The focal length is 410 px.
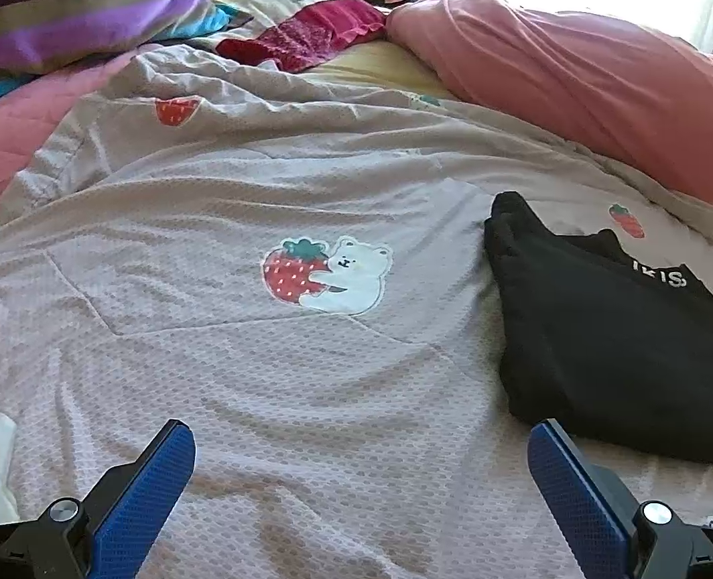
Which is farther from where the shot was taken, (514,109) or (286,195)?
(514,109)

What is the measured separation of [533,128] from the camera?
1.880 feet

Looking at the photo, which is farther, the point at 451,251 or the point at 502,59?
the point at 502,59

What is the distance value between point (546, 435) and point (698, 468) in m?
0.25

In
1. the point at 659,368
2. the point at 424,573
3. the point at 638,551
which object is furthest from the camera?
the point at 659,368

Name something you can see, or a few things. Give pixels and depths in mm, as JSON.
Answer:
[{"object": "puffy pink duvet", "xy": [628, 87], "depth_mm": 472}, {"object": "garment", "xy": [641, 355], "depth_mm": 251}, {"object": "greyish-pink bedspread", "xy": [293, 422], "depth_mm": 197}]

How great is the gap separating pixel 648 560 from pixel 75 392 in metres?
0.25

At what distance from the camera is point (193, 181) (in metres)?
0.32

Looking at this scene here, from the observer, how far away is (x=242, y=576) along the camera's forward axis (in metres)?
0.13

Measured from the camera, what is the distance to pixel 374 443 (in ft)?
0.64

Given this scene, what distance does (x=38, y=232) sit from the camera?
0.862ft

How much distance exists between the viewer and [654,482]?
0.20 meters

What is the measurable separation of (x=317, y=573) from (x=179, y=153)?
38.6 cm

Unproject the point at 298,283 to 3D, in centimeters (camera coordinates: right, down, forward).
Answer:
(-4.1, -0.5, 29.1)

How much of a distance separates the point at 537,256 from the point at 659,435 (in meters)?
0.17

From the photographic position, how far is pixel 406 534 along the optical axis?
0.15 meters

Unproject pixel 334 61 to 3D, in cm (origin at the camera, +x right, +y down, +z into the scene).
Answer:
(-4.3, -43.9, 70.6)

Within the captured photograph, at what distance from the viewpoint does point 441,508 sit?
165mm
